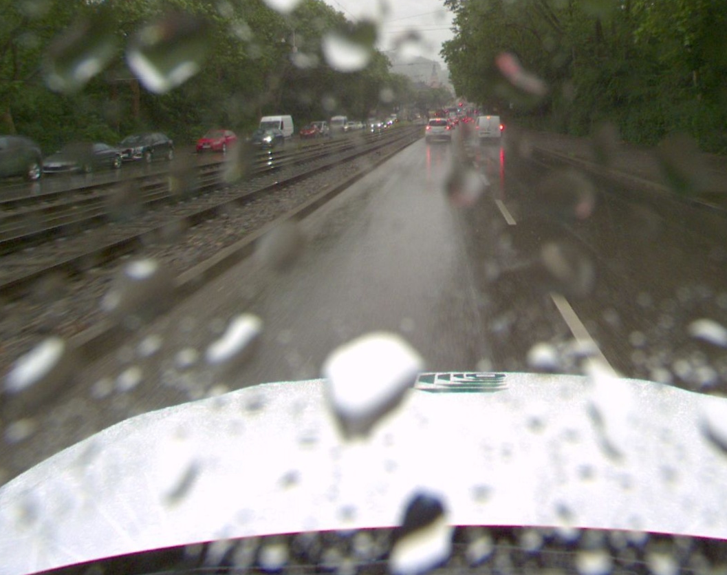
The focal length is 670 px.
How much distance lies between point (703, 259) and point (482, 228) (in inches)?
120

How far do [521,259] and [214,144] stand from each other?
1516 inches

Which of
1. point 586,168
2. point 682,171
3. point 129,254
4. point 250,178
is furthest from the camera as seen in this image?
point 586,168

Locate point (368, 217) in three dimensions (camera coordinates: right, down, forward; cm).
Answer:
(9, -106, 1041)

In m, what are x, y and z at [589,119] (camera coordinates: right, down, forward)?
(14.48, -10.32, 40.36)

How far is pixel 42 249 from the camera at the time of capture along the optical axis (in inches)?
340

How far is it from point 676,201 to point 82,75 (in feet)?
146

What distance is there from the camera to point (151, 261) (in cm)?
743

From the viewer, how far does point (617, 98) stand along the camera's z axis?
1334 inches

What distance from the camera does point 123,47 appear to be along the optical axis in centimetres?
4395

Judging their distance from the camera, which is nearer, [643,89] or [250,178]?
[250,178]

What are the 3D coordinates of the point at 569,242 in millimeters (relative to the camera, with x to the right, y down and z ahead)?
(2495, -507, 7937)

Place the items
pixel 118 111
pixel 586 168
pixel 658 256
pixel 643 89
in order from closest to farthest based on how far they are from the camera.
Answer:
pixel 658 256, pixel 586 168, pixel 643 89, pixel 118 111

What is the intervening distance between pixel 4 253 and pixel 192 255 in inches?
105

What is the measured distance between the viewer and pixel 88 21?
31.2 metres

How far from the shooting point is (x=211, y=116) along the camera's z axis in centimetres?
5848

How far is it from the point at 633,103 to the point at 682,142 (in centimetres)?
812

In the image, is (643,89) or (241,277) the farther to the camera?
(643,89)

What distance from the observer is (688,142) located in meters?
22.3

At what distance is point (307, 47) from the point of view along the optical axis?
233 feet

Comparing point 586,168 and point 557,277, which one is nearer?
point 557,277

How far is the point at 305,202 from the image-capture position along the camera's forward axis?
37.8 feet

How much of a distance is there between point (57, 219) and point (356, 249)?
5266 millimetres
